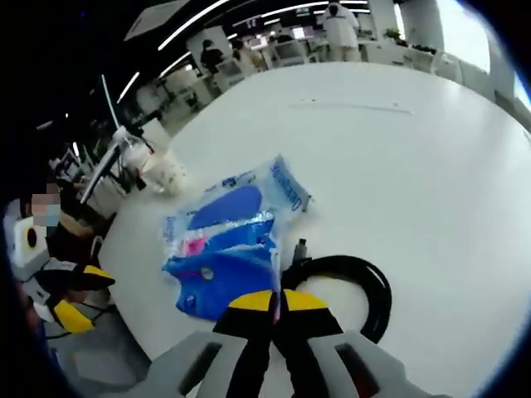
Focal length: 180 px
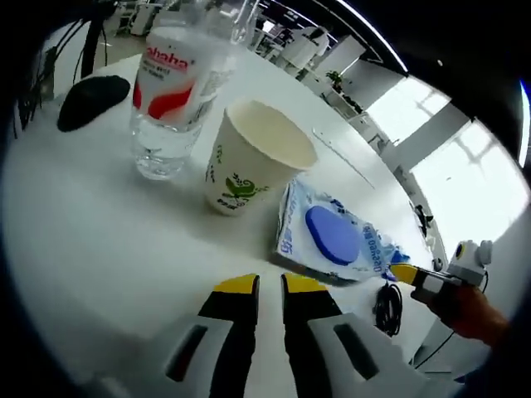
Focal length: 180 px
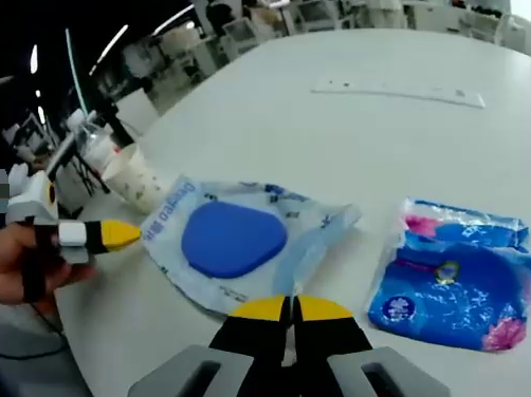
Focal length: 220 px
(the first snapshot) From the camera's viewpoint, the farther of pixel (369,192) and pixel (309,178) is pixel (309,178).
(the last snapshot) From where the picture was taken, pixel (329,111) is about two hundred eighty-nine millimetres away.
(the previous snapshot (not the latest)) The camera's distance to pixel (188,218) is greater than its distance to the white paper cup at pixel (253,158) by thirty-six millimetres.
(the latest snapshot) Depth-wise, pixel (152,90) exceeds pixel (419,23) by two thousand four hundred thirty-four millimetres.
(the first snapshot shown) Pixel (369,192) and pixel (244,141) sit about two hundred fifty-five millimetres from each other.
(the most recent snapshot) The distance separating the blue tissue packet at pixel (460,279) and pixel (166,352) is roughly two hundred thirty-nine millimetres.
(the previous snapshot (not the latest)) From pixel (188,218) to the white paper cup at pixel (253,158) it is seventy-seven millimetres.
